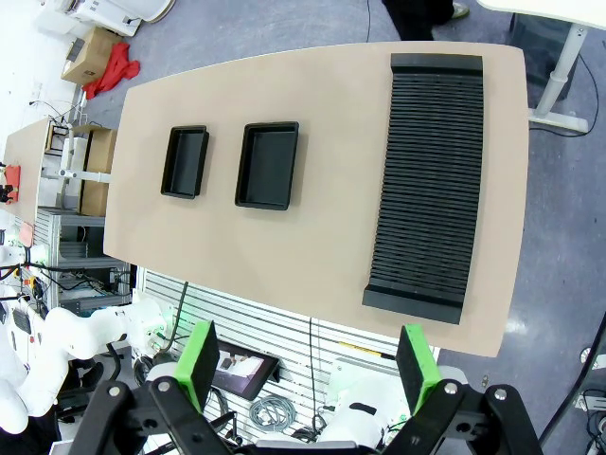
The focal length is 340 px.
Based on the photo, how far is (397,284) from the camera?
591 mm

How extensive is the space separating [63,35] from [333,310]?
385.5 cm

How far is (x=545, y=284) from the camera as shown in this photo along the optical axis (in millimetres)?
1195

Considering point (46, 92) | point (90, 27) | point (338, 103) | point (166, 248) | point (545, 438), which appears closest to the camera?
point (338, 103)

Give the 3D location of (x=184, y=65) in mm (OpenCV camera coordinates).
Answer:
(-847, -1213, 2093)

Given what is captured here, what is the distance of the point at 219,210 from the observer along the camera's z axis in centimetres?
80.8

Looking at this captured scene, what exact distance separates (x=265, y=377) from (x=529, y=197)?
127.5cm

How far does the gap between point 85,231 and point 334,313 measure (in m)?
2.436

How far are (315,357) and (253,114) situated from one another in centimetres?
62.7

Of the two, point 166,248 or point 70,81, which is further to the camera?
point 70,81

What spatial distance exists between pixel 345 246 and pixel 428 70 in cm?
38.3

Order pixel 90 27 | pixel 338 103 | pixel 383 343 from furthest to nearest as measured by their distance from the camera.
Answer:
pixel 90 27 > pixel 383 343 > pixel 338 103

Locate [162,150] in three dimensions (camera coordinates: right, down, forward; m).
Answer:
(-0.413, -0.252, 0.912)

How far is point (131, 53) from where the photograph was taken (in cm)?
243.1

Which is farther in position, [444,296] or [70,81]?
[70,81]

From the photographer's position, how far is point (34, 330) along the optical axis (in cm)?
165.7

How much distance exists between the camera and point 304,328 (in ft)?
2.785

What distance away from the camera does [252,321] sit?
3.041ft

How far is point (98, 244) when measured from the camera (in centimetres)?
223.1

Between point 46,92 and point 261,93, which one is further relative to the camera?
point 46,92

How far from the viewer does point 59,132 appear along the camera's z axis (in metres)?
2.616

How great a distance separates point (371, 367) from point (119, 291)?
7.019ft

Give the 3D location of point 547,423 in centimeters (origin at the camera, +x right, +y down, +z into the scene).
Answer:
(118.4, 90.4, 113.4)
